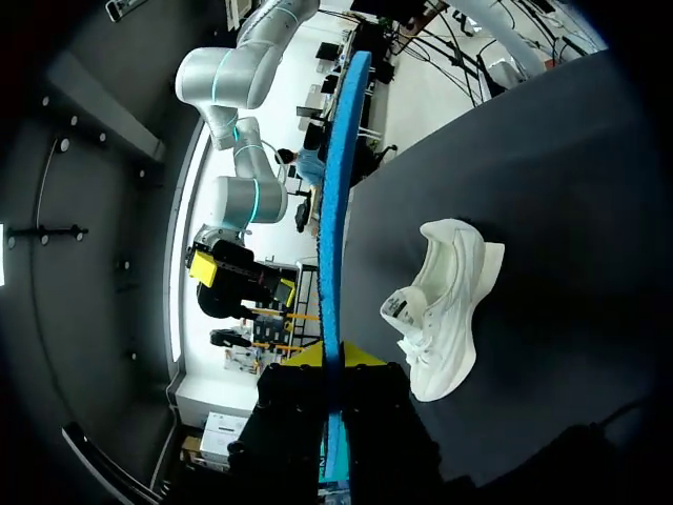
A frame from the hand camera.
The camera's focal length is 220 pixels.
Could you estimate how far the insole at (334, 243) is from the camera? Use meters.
0.07
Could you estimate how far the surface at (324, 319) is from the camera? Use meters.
0.08
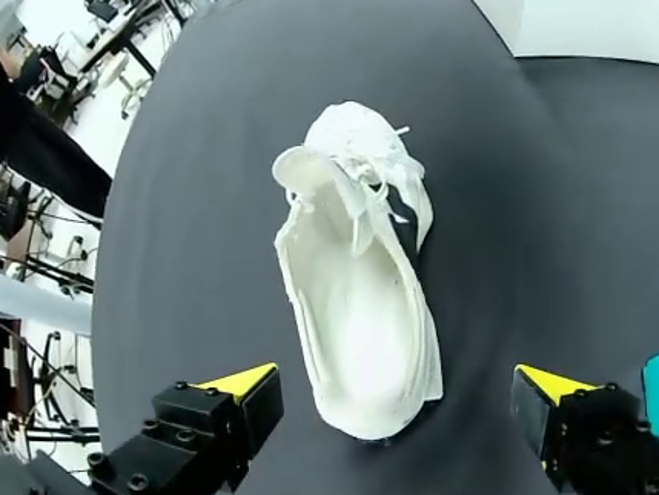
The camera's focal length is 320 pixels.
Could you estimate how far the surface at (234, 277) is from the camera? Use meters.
0.33
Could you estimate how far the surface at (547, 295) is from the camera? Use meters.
0.22
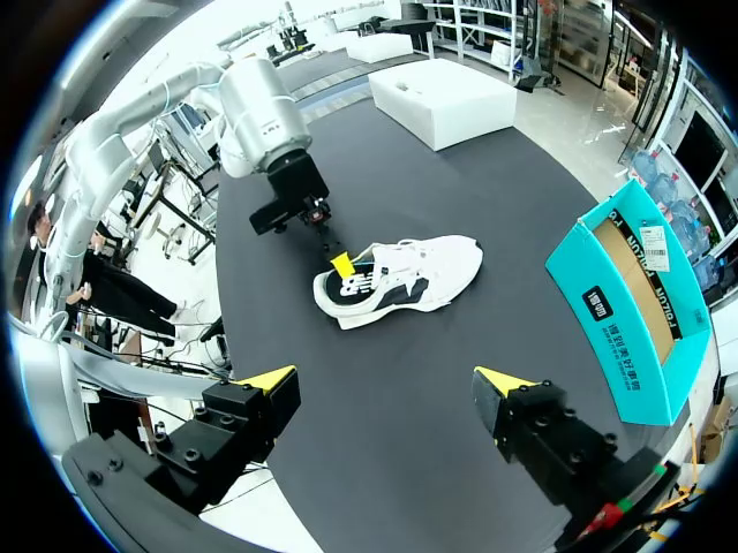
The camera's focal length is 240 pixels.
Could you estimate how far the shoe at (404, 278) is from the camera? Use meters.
0.36
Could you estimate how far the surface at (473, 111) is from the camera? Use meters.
0.47
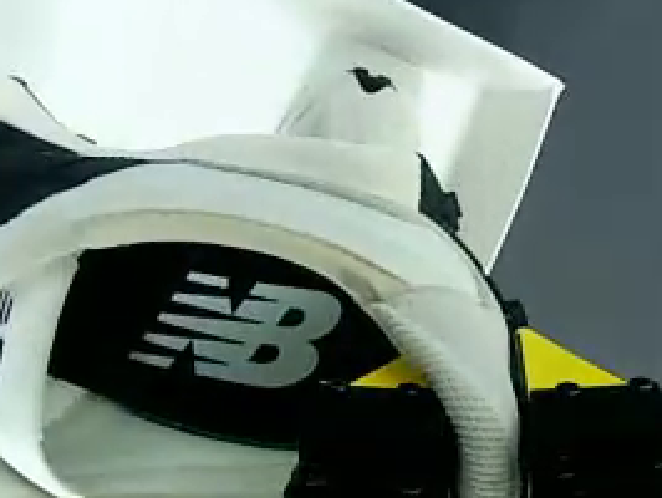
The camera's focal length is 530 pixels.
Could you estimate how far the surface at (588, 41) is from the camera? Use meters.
0.32
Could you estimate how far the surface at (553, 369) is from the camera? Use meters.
0.09
